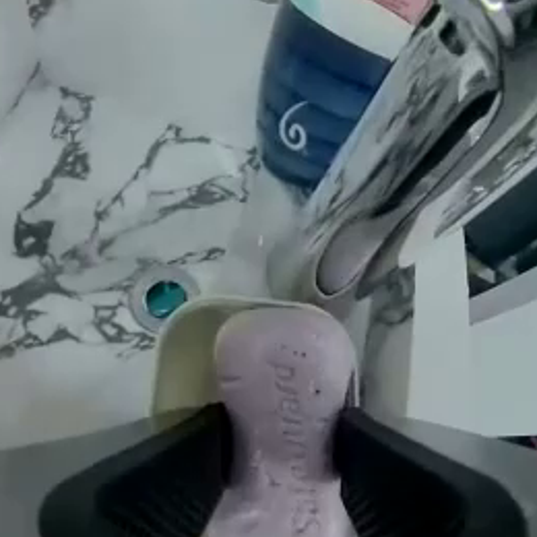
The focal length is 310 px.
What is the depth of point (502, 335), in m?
0.388
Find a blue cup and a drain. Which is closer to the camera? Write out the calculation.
Blue cup: at (327, 65), depth ≈ 10.9 cm
Drain: at (162, 288), depth ≈ 26.2 cm
Compare the depths: 10.9 < 26.2
Closer to the camera: blue cup
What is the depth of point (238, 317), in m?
0.106
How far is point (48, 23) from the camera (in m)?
0.242
